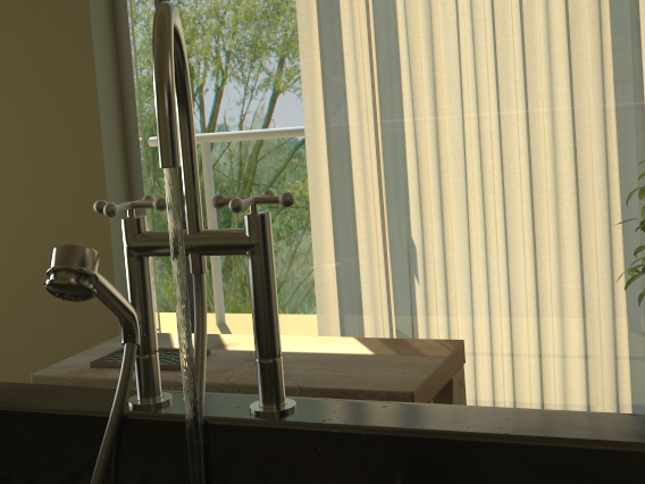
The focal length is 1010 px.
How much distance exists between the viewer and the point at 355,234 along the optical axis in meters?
3.37

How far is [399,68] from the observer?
10.6 ft

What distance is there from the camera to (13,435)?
1.25 m

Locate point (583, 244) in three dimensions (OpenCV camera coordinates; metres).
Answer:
(0.79, 0.01, 3.11)

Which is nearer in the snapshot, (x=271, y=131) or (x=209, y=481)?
(x=209, y=481)

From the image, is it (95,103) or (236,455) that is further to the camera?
(95,103)

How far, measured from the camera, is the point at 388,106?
3.27m

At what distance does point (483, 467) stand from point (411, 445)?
75mm

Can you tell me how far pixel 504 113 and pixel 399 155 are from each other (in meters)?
0.37

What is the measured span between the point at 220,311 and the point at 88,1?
127 cm

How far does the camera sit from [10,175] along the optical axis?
3911 millimetres

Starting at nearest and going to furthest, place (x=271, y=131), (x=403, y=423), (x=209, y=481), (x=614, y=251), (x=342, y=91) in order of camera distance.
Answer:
1. (x=403, y=423)
2. (x=209, y=481)
3. (x=614, y=251)
4. (x=342, y=91)
5. (x=271, y=131)

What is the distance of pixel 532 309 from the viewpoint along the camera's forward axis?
127 inches

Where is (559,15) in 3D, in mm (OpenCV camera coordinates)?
(712, -683, 3043)

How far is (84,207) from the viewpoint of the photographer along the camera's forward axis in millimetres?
3807

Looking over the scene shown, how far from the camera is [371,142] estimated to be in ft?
10.9

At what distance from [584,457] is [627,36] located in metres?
2.25

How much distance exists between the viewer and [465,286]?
3.29m

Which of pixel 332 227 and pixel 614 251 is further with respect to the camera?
pixel 332 227

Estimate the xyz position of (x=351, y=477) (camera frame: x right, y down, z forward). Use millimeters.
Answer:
(30, 249, 1089)

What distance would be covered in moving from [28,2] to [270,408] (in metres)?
3.03

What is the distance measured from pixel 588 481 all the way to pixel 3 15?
3371 millimetres

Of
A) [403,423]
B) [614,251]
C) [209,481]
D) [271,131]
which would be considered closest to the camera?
[403,423]
